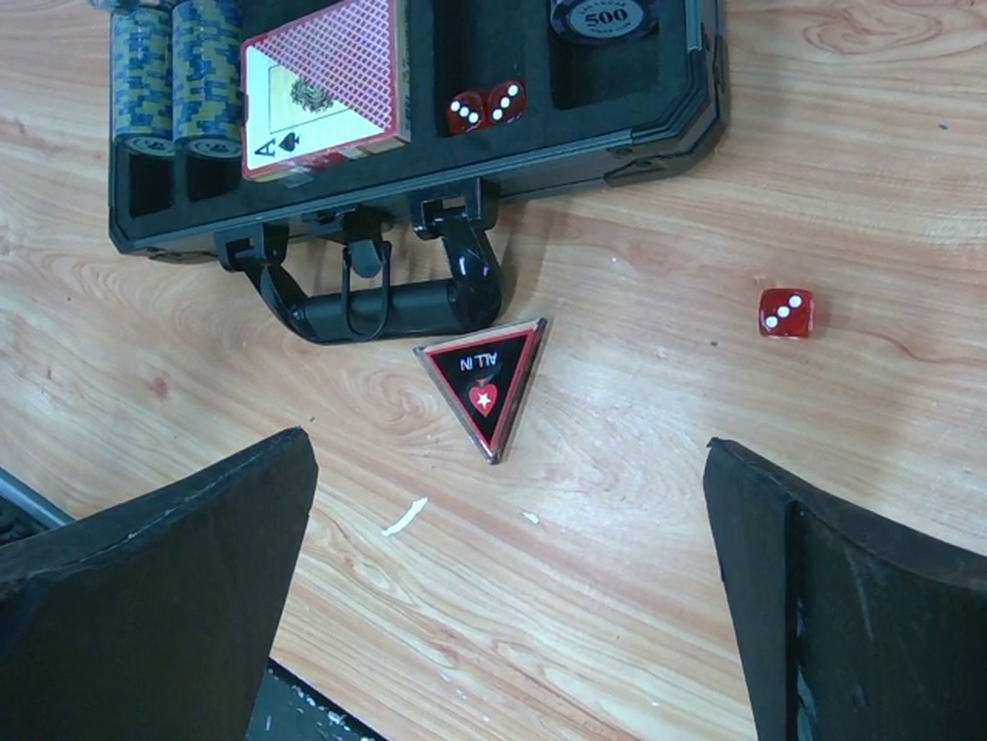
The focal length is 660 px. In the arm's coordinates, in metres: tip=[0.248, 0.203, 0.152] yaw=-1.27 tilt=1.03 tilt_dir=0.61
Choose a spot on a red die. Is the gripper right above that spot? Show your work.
Red die: at (787, 301)
Spot straight below the gripper: (672, 433)
Gap right in the picture ≈ 0.048 m
Gap up in the picture ≈ 0.048 m
Picture right, in the arm's axes = (cos(yaw), sin(yaw)) = (cos(-1.27), sin(-1.27)) = (0.296, -0.955)
Picture up, in the arm's axes = (-sin(yaw), cos(yaw)) = (0.955, 0.296)
Move = gap right × picture right + gap up × picture up = 0.048 × (0.296, -0.955) + 0.048 × (0.955, 0.296) = (0.060, -0.032) m
Goal = tip + move = (0.248, 0.203) + (0.060, -0.032) = (0.308, 0.171) m
Length of the move = √(0.060² + (-0.032)²) = 0.068 m
Lined up (within 0.02 m)? 0.068 ≥ 0.02, so no
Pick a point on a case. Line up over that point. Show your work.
Case: at (623, 122)
Spot straight below the gripper: (672, 433)
Gap right in the picture ≈ 0.000 m
Gap up in the picture ≈ 0.109 m
Picture right, in the arm's axes = (cos(yaw), sin(yaw)) = (cos(-1.27), sin(-1.27)) = (0.296, -0.955)
Picture up, in the arm's axes = (-sin(yaw), cos(yaw)) = (0.955, 0.296)
Move = gap right × picture right + gap up × picture up = 0.000 × (0.296, -0.955) + 0.109 × (0.955, 0.296) = (0.104, 0.032) m
Goal = tip + move = (0.248, 0.203) + (0.104, 0.032) = (0.352, 0.235) m
Length of the move = √(0.104² + 0.032²) = 0.109 m
Lined up before the move (within 0.02 m)? 0.109 ≥ 0.02, so no
